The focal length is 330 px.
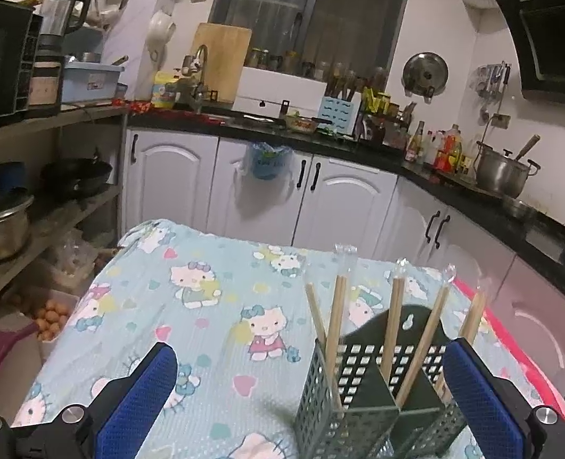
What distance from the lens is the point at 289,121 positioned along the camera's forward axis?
170.5cm

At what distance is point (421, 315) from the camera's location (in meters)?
0.283

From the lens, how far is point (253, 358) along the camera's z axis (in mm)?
394

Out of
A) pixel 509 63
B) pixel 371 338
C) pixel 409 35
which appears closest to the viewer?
pixel 371 338

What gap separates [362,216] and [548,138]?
3.300 ft

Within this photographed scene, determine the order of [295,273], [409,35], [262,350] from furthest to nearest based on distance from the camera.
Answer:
[409,35]
[295,273]
[262,350]

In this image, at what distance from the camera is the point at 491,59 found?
1.520 m

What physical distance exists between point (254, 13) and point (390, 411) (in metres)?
2.170

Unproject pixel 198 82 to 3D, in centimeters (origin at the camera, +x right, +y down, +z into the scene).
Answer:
(-45.5, -78.7, 159.5)

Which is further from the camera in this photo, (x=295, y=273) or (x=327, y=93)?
(x=327, y=93)

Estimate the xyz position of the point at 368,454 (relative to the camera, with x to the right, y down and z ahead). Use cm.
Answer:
(8.0, 21.3, 25.1)

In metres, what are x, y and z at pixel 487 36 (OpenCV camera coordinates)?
(1.278, -1.294, 1.543)

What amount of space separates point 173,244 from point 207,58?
1452 mm

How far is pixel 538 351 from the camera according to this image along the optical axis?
0.536 meters

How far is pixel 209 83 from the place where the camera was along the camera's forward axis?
1.705 metres

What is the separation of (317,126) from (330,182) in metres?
0.463

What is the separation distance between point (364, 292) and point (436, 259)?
600 mm

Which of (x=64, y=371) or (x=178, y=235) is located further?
(x=178, y=235)

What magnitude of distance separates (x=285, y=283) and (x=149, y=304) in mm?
242

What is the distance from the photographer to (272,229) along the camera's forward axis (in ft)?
4.987

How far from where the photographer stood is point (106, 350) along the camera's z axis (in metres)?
0.345

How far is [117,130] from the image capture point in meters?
1.258

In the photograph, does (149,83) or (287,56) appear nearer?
(149,83)
